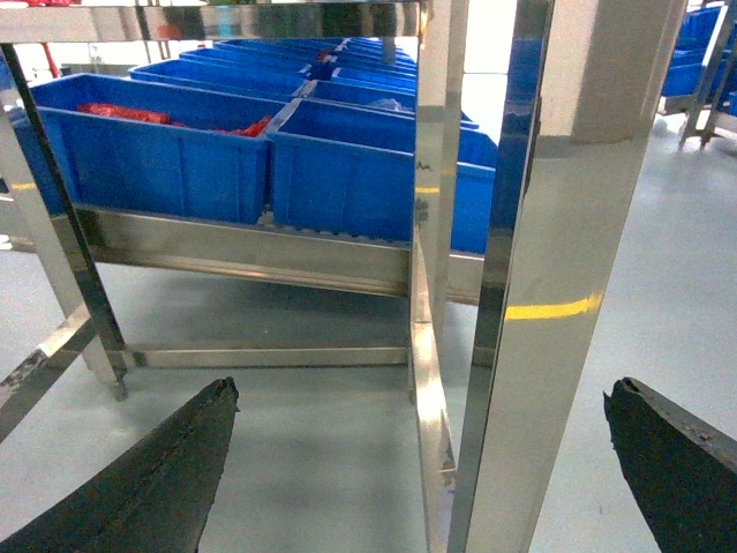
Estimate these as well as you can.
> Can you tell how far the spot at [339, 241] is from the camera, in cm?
85.0 cm
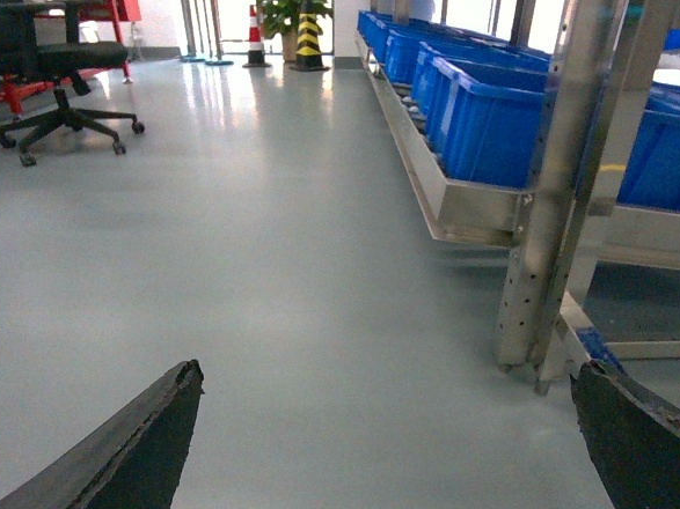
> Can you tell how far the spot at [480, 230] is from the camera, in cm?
82.3 cm
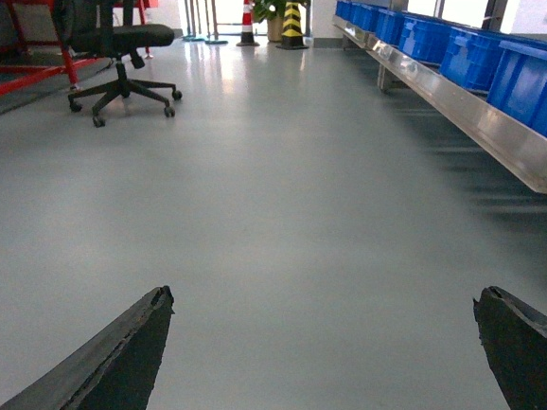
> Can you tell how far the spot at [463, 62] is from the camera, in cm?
126.1 cm
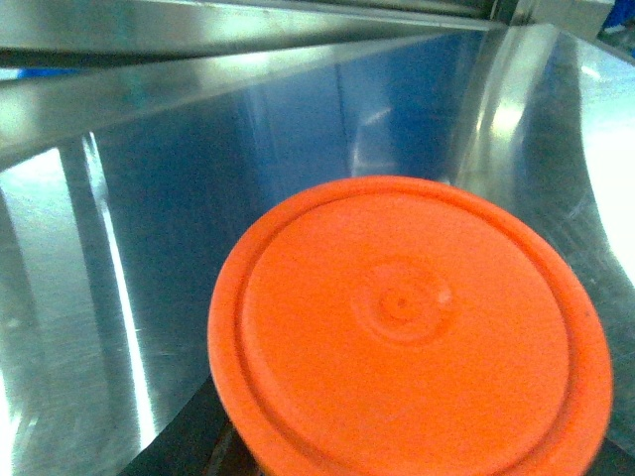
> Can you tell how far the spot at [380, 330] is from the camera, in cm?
6.1 cm
